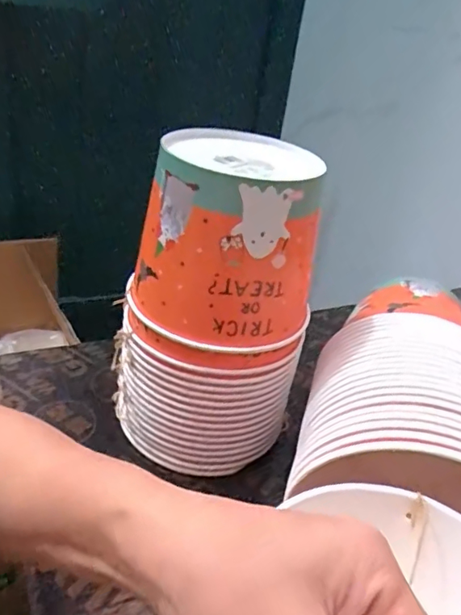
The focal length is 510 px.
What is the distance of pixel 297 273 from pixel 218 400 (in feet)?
0.42

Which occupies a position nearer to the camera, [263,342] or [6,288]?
[263,342]

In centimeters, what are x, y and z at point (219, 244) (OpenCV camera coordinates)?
(-0.8, -4.6, 37.1)

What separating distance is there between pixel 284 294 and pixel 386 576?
0.802ft

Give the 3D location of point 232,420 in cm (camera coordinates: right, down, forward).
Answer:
(0.1, 9.8, 45.2)

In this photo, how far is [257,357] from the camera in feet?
1.38

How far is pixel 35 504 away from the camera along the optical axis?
24.8 centimetres

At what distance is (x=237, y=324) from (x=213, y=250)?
63 millimetres

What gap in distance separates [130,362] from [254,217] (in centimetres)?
18.3

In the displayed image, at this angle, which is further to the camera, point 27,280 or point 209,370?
point 27,280

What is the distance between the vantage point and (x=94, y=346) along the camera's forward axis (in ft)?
2.03

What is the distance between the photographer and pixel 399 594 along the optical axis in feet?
0.60

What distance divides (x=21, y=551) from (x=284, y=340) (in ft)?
0.81

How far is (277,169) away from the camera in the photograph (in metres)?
0.42

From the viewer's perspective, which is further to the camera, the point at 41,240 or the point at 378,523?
the point at 41,240

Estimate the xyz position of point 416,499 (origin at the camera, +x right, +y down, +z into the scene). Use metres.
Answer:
(0.110, 0.113, 0.309)

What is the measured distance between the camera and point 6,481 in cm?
25.7

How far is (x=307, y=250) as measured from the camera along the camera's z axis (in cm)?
39.3

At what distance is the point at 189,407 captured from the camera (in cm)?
44.2

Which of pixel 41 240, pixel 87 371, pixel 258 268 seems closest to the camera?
pixel 258 268

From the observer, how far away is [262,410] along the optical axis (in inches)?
18.23

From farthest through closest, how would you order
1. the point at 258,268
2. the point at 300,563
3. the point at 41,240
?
the point at 41,240 → the point at 258,268 → the point at 300,563

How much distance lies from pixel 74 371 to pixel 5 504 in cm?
33.4
